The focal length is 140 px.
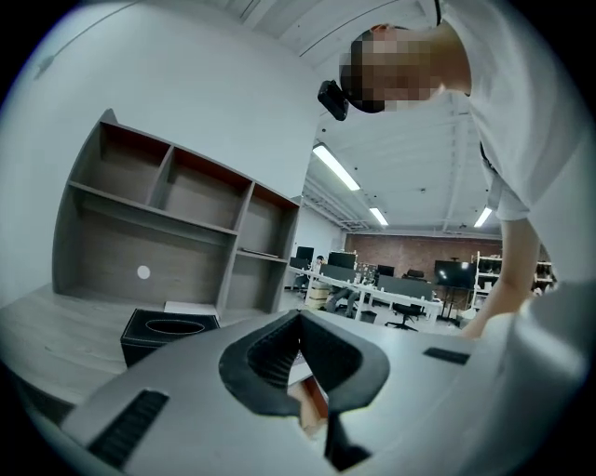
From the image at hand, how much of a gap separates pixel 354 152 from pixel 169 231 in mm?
2663

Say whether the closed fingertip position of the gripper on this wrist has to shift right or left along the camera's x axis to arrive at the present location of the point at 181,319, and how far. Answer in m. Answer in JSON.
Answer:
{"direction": "left", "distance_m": 0.271}

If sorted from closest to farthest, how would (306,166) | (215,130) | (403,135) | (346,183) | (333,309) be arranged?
1. (215,130)
2. (306,166)
3. (403,135)
4. (346,183)
5. (333,309)

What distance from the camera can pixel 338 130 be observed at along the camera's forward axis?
174.5cm

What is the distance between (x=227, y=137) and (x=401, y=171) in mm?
2912

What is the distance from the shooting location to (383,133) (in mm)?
1540

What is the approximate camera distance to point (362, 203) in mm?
3451

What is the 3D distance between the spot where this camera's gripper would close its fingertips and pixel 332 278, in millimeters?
2853

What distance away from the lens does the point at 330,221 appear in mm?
5406

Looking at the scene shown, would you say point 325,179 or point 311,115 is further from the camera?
point 325,179

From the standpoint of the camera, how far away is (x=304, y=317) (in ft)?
0.322

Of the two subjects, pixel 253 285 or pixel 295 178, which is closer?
pixel 253 285

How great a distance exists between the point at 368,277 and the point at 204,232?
2.724m

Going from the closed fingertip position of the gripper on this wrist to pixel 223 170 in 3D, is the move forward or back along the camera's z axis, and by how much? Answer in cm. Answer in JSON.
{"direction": "forward", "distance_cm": 33.9}

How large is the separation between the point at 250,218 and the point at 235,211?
83 millimetres

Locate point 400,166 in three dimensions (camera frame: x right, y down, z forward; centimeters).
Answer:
(188.7, -132.3, 203.3)

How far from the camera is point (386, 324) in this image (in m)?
2.443

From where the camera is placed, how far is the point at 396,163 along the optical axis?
1.994 m

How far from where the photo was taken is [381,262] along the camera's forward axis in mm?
4656

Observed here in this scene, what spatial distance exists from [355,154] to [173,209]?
104.52 inches

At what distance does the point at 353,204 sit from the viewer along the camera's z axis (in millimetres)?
4013

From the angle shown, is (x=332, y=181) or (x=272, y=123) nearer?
(x=272, y=123)

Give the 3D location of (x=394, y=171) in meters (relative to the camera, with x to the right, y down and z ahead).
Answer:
(1.860, -1.303, 2.206)

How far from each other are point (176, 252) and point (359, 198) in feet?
12.081

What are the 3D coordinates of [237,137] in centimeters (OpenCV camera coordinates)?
(-28.6, -49.1, 55.2)

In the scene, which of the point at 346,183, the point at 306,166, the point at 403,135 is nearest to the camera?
the point at 306,166

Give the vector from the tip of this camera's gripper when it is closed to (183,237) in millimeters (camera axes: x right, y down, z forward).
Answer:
(-435, -61, 337)
